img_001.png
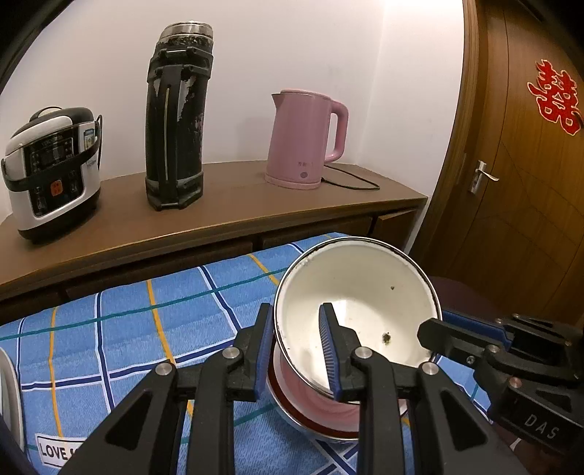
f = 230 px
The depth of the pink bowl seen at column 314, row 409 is 5 in.
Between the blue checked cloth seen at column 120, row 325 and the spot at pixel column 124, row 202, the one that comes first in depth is the blue checked cloth seen at column 120, row 325.
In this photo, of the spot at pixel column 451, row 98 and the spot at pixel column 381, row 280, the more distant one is the spot at pixel column 451, row 98.
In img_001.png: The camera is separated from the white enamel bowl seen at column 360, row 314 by 6 in.
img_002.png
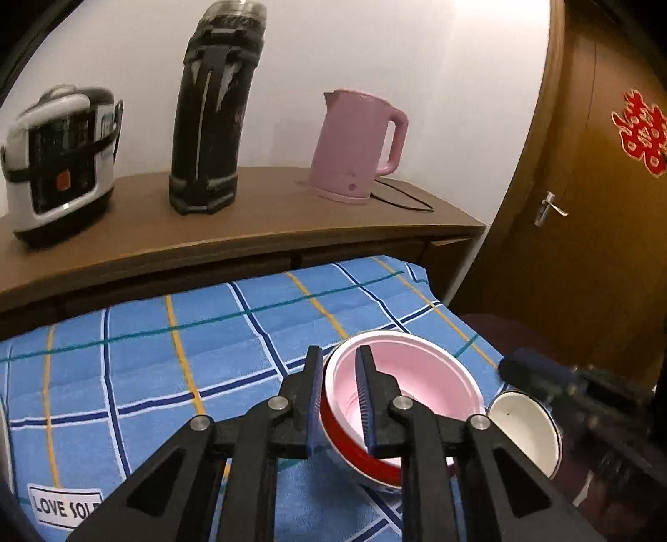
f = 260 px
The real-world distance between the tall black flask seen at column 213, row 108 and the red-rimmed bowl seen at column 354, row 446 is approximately 14 in.
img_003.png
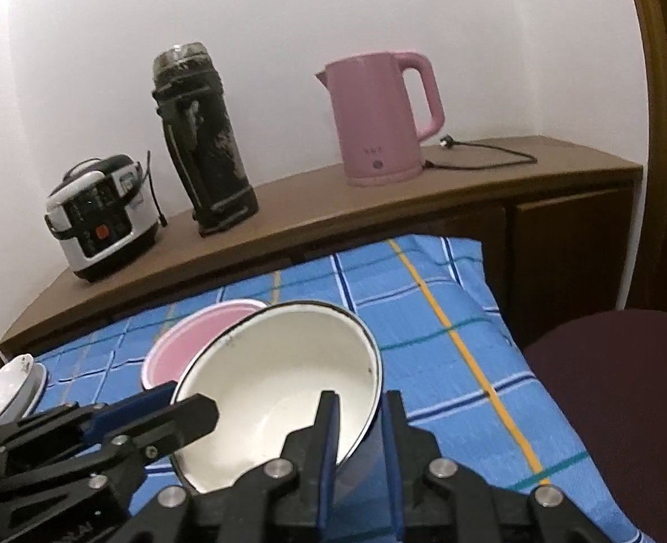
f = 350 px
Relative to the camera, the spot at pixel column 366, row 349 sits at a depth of 6 in.
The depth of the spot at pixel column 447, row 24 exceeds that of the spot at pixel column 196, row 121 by 8 in.
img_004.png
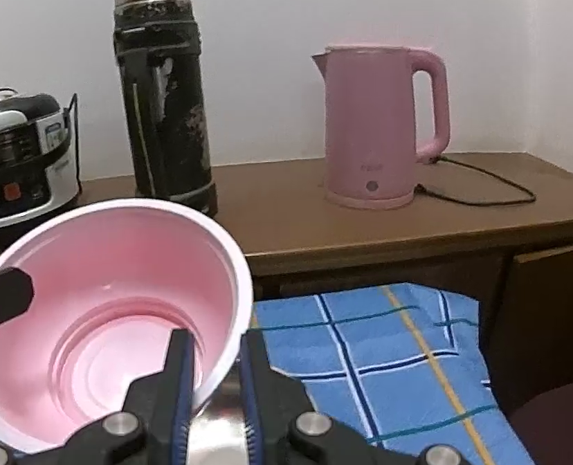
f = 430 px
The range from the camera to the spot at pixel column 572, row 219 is 22 in.
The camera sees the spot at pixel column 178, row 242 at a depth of 7 in.
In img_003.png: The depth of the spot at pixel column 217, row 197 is 21 in.
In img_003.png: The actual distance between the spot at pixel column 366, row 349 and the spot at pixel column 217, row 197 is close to 19 in.
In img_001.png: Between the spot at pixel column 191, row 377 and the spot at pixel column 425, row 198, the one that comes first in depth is the spot at pixel column 191, row 377.
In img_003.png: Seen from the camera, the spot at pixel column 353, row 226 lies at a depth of 20 in.
